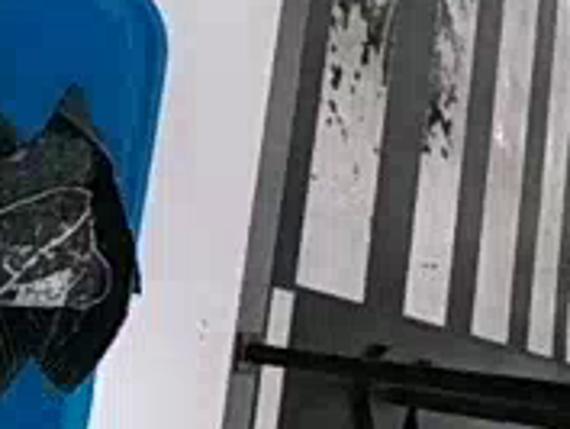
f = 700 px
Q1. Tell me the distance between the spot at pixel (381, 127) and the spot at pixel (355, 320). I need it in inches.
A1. About 25 in apart.

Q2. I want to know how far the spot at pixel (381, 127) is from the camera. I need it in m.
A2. Roughly 2.34 m from the viewpoint.

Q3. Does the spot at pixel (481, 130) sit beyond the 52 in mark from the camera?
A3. yes

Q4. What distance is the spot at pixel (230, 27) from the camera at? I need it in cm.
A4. I'd say 48 cm.

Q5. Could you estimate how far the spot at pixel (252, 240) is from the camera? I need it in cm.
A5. Roughly 174 cm.

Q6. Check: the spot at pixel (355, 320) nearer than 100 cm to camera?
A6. no

